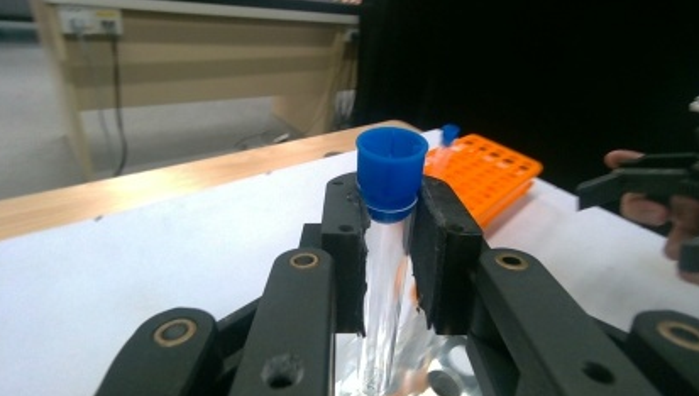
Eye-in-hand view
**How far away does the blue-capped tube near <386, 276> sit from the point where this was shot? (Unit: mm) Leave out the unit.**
103

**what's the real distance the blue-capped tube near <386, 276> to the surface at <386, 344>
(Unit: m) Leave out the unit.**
0.024

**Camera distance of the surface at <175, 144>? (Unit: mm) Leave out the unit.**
1836

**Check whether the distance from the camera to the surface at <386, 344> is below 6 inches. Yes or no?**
yes

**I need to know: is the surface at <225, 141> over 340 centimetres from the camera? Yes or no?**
no

